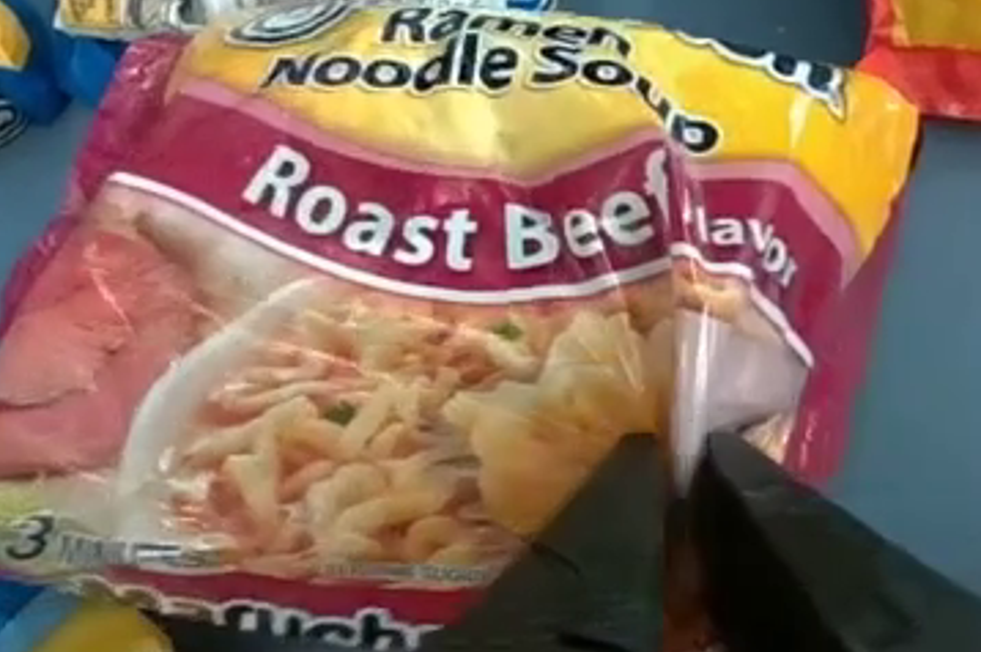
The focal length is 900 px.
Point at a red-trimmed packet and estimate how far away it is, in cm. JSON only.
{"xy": [458, 242], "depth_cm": 11.6}
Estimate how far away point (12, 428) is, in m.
0.11
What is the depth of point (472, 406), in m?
0.11
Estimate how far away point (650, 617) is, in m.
0.07
